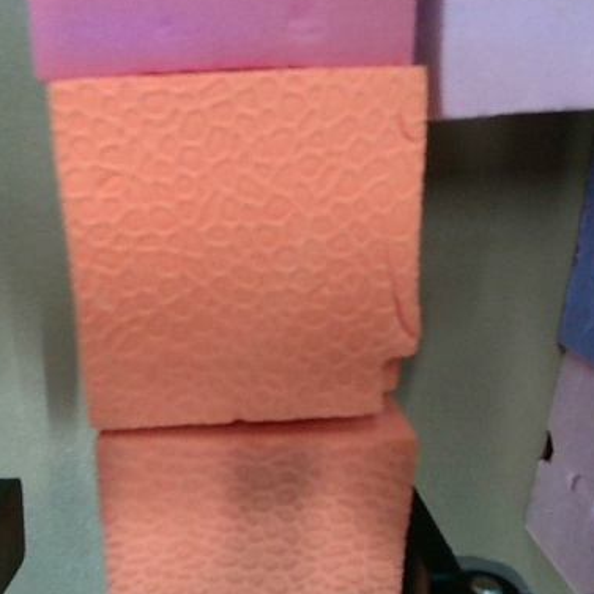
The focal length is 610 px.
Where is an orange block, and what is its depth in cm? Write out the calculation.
Location: (243, 204)
Opposite edges: (71, 255), (418, 238)
Size in pixels = √((418 − 71)² + (255 − 238)²) = 347 px
Actual size ≈ 5.7 cm
Distance from the camera = focal length × actual size ÷ size in pixels = 610 × 5.7 ÷ 347 = 10.0 cm
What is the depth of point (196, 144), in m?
0.096
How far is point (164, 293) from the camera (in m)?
0.101
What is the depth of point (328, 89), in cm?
9.5
